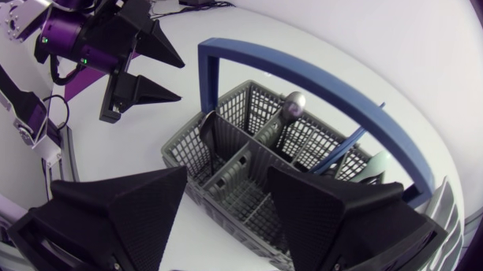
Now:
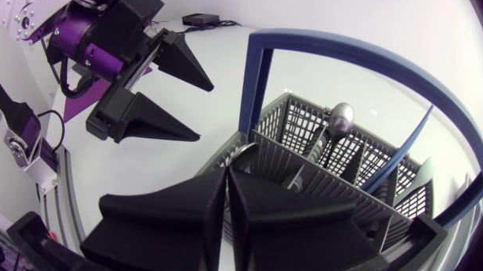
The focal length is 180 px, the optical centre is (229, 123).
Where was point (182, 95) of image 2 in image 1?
[171, 75]
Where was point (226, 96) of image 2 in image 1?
hidden
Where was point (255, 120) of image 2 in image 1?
[214, 104]
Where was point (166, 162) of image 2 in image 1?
[153, 135]
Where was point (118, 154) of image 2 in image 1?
[114, 129]
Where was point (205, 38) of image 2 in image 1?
[199, 18]
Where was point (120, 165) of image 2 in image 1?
[115, 137]
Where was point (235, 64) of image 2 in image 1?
hidden
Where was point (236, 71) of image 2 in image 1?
hidden
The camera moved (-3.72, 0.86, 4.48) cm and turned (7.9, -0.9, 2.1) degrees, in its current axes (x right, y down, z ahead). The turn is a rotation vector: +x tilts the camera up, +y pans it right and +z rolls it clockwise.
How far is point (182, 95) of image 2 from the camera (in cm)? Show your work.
In image 1: (171, 75)
Lens distortion: small
Without the rotation = (171, 75) rotated by (-7.9, 0.9, -2.1) degrees = (174, 103)
Parallax in x = 174 - 182 = -8 px, too small to triangulate
Depth by eye: about 41.3 cm
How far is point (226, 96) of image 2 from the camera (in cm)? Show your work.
In image 1: hidden, so can't triangulate
Depth by eye: about 40.0 cm
